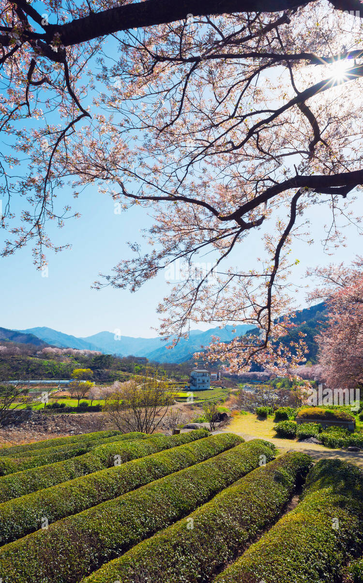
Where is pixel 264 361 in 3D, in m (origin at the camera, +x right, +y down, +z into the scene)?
(1.92, 1.62, 6.48)

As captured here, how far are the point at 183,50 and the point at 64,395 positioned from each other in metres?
61.9

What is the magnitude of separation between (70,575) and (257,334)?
5.87 m

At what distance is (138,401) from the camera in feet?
59.2

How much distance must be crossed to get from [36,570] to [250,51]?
9639 mm

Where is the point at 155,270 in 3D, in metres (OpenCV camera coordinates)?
(-0.54, -0.44, 6.04)

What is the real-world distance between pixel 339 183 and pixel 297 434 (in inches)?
494

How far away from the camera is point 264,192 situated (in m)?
4.64

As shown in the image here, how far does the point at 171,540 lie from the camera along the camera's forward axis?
4902mm

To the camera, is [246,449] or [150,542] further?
[246,449]

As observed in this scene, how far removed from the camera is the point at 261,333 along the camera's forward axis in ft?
22.1

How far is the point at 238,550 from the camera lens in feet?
16.4

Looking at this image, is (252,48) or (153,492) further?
(153,492)

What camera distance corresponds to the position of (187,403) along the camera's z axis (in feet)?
155

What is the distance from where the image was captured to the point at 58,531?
5.42 metres

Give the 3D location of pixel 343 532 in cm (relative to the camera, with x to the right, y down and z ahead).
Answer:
(276, 408, 466)

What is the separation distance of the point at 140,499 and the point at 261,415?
48.9 ft

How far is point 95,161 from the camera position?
5.89 metres

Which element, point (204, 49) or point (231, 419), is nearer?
point (204, 49)

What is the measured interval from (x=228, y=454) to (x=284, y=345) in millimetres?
4399

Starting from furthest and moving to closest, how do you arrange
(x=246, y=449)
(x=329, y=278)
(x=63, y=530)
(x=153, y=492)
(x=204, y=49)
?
(x=329, y=278), (x=246, y=449), (x=153, y=492), (x=63, y=530), (x=204, y=49)

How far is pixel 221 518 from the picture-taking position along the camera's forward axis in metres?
5.48

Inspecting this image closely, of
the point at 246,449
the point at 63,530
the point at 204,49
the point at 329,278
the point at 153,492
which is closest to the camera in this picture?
the point at 204,49
